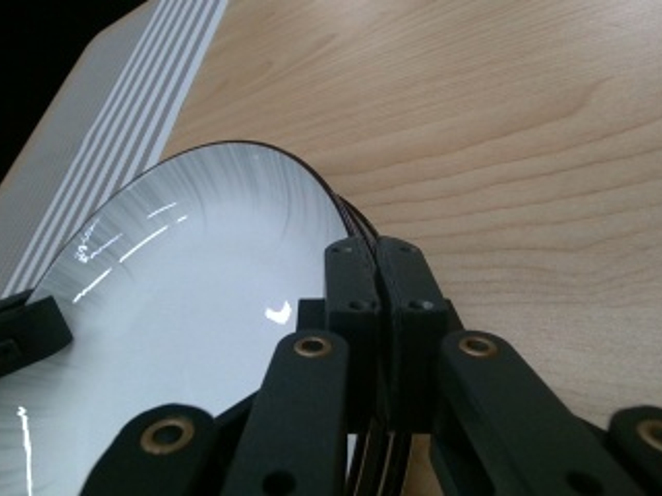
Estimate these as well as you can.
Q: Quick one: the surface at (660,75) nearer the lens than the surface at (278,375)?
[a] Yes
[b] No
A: b
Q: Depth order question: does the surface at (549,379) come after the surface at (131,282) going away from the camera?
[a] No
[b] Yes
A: a
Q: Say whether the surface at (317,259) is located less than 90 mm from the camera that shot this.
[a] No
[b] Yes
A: a
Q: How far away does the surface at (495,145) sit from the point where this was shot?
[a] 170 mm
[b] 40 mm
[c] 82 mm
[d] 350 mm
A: a
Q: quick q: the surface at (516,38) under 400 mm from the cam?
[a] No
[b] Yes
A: b
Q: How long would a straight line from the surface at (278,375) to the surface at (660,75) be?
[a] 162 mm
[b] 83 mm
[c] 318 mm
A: a
